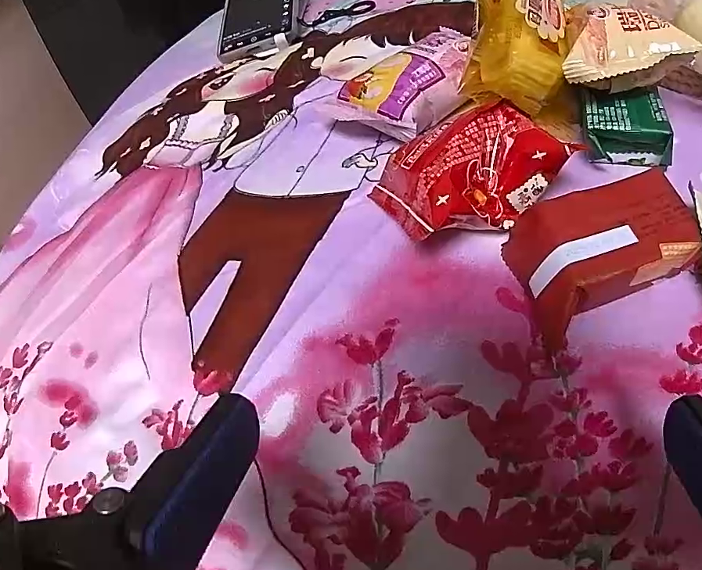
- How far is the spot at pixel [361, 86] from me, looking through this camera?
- Around 234 mm.
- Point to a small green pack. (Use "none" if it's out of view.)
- [625, 122]
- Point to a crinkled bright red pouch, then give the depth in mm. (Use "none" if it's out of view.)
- [477, 169], 179 mm
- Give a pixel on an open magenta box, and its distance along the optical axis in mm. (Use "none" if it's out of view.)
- none
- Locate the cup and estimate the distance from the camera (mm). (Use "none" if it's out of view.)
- none
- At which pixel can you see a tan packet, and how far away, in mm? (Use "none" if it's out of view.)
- [629, 39], 161 mm
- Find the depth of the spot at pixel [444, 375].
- It's about 163 mm away.
